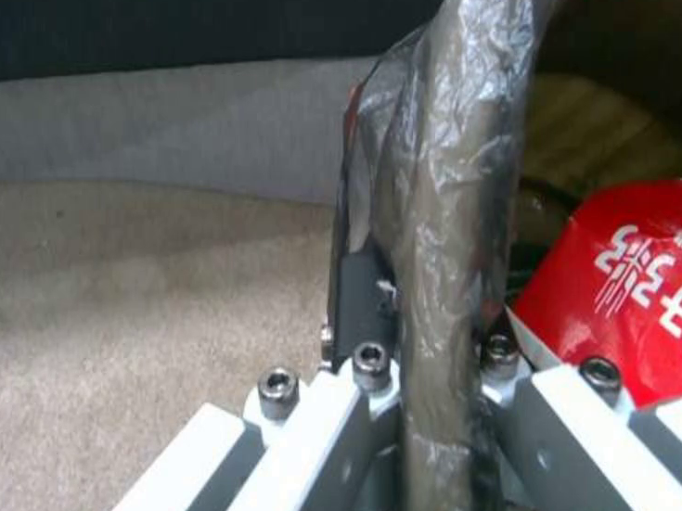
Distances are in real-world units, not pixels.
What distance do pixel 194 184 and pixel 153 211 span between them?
59 millimetres

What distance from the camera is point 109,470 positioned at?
0.37m

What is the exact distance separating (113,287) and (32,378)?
0.10 metres

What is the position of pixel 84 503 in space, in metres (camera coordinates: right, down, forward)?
(-0.202, 0.147, 0.356)

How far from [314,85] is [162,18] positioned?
0.497 ft

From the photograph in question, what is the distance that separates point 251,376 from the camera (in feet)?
1.38

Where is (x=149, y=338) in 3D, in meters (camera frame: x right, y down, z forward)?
(-0.186, 0.061, 0.440)

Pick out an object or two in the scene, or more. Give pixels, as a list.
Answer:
- packet (680, 302)

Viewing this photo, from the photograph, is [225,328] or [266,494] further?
[225,328]

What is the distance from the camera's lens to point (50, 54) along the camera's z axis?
0.41 meters

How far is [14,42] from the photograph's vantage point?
0.41 metres

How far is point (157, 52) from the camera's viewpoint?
0.42 metres

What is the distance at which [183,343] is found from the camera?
1.435 ft

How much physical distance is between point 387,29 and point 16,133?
0.45 metres

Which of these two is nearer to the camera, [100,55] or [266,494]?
[266,494]

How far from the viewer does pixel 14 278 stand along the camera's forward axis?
19.14 inches

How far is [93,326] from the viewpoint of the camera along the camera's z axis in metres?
0.45

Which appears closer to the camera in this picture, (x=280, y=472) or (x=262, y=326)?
(x=280, y=472)
